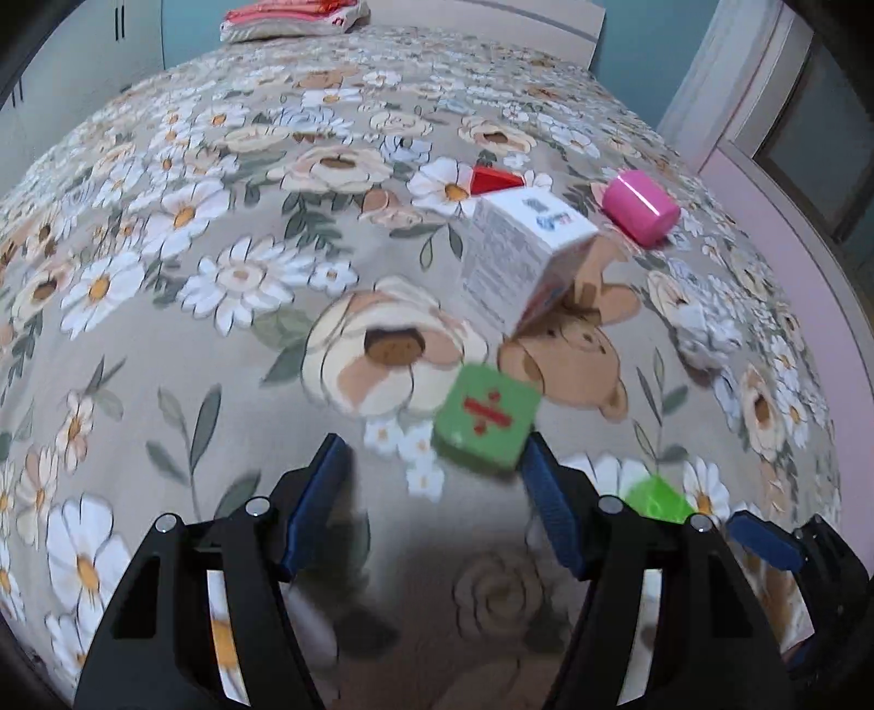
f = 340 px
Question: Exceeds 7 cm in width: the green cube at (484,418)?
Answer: nope

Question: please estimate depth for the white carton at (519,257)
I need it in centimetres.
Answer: 12.7 cm

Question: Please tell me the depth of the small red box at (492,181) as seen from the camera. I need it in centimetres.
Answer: 22.2 cm

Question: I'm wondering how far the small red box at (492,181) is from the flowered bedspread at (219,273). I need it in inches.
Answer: 7.7 in

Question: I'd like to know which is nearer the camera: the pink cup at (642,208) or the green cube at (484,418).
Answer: the green cube

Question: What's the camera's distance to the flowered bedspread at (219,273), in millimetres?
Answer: 144 mm

